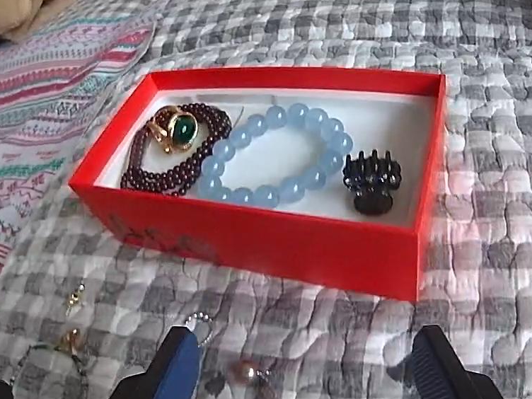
**Question:** After spinning the image half a turn, is the red box near (362, 255) on the left-hand side?
**Answer:** yes

**Question:** Which way should I slide the crop box to centre the green stone, left or right?
**Answer:** left

